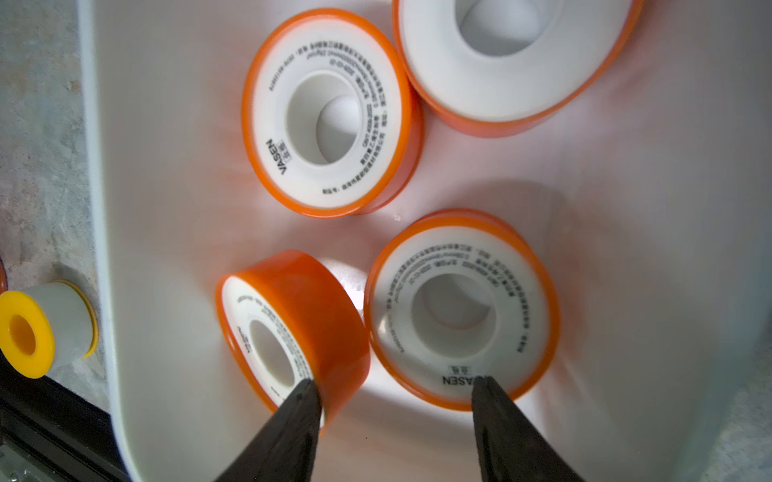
Sorting the orange-rimmed white-faced spool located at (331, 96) and the orange-rimmed sealing tape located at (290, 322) by pixel row counted from the top, smallest first, which ends up first in the list: the orange-rimmed sealing tape or the orange-rimmed white-faced spool? Answer in JSON.
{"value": "the orange-rimmed white-faced spool"}

Suppose the image is a map with north at the top. Is the orange-rimmed white-faced spool north of the orange-rimmed sealing tape? Answer in JSON.
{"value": "yes"}

